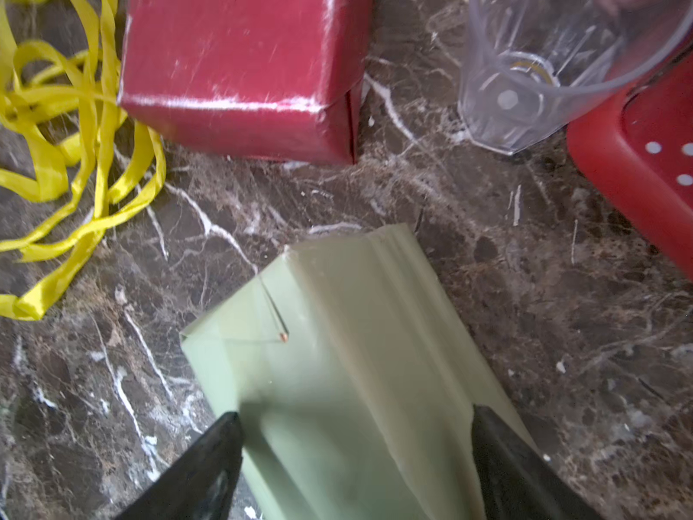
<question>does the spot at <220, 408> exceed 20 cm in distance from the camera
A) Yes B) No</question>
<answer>B</answer>
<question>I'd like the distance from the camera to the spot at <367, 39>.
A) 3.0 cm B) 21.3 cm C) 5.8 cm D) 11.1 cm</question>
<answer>B</answer>
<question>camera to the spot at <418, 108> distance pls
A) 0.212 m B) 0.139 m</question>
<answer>A</answer>
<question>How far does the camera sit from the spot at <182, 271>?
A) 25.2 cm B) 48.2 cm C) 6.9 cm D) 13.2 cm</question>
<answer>A</answer>
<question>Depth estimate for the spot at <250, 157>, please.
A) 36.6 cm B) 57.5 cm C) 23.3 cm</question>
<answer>C</answer>
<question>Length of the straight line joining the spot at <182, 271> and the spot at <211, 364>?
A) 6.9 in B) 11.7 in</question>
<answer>A</answer>
